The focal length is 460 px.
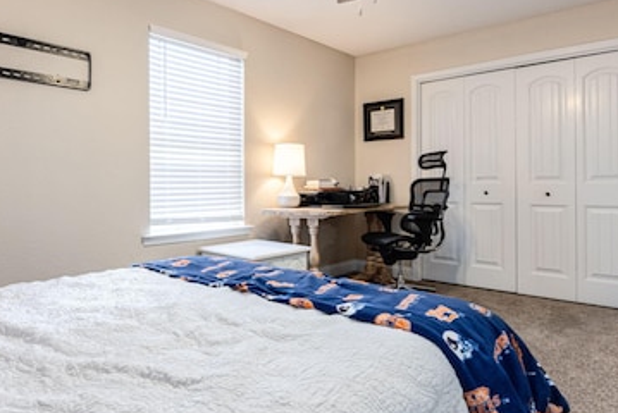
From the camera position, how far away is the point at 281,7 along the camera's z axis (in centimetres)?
365

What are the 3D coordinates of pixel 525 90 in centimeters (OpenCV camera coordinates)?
(187, -102, 409)

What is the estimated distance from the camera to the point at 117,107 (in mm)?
2977

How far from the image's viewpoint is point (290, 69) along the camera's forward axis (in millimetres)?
4262

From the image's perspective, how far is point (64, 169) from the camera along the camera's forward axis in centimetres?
273

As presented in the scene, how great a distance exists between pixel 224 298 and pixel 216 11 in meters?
2.75

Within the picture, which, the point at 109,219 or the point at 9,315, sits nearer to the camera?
the point at 9,315

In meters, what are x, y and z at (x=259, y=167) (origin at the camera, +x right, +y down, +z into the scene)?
(-0.45, -0.35, 4.01)

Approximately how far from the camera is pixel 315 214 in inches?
147

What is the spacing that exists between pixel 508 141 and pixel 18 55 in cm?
382

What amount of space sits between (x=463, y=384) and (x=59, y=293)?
1.37m

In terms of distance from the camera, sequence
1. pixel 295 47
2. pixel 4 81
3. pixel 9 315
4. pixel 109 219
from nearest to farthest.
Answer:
pixel 9 315 → pixel 4 81 → pixel 109 219 → pixel 295 47

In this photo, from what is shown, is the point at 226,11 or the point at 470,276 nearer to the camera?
the point at 226,11

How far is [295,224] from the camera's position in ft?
13.0

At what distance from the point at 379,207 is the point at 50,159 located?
9.12ft

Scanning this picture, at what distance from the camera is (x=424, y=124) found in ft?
15.3

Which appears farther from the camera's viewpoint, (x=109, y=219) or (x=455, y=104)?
(x=455, y=104)

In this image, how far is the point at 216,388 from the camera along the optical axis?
92 cm

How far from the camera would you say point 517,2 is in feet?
11.9

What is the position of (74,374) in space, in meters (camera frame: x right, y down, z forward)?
(-0.51, 0.36, 1.00)

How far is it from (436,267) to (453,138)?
127 centimetres

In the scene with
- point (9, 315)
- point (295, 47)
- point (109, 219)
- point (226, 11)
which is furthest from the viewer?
point (295, 47)

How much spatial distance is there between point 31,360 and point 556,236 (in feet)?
13.2
